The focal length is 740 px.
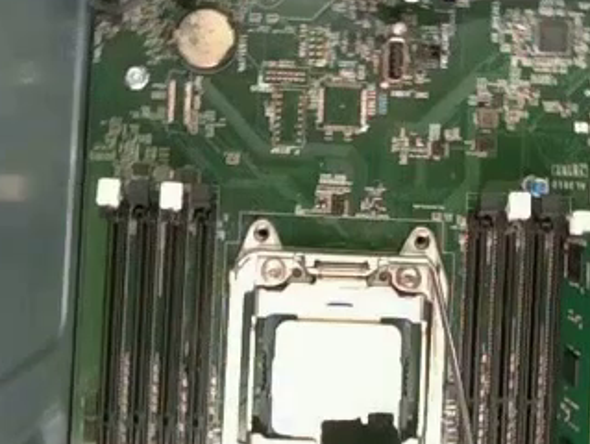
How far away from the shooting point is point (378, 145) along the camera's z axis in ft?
0.840

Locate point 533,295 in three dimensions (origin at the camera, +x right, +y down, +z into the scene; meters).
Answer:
(0.083, 0.025, 0.254)

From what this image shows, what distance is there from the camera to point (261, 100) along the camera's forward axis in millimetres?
256

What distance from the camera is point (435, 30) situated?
25.4 centimetres

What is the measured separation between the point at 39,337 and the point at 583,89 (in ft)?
0.656

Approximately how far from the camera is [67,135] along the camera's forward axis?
0.802 feet

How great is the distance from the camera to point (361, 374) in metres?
0.252

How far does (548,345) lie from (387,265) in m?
0.062

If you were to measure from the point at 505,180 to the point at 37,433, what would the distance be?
0.580 feet

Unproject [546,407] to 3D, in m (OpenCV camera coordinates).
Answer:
(0.087, 0.064, 0.257)

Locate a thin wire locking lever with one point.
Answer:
(450, 352)

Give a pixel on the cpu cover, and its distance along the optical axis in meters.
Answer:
(246, 337), 0.258 meters

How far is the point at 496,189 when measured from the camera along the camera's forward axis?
0.841ft

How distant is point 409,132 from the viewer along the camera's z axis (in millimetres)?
256

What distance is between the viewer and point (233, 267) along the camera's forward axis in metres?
0.255

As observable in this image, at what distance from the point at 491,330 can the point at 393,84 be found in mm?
92
